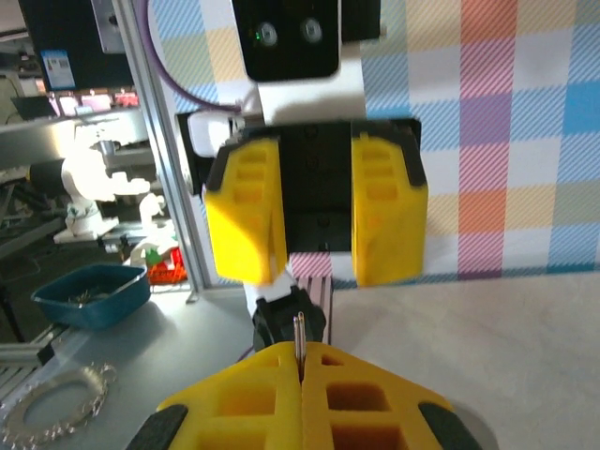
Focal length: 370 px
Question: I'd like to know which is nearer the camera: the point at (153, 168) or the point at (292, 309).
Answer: the point at (292, 309)

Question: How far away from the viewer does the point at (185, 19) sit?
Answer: 66.0cm

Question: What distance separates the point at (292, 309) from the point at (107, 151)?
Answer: 71.1cm

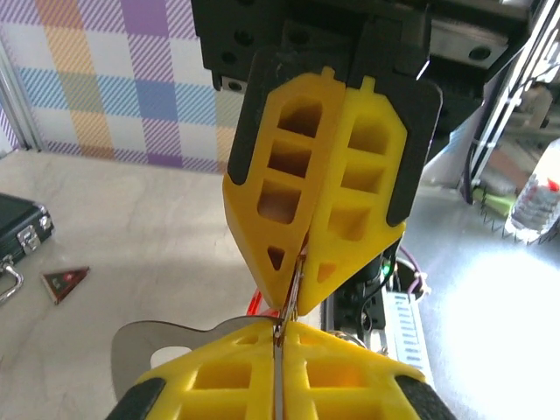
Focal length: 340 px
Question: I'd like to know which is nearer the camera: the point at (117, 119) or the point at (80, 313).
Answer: the point at (80, 313)

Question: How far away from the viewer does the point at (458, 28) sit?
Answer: 10.5cm

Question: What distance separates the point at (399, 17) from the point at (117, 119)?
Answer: 82.4cm

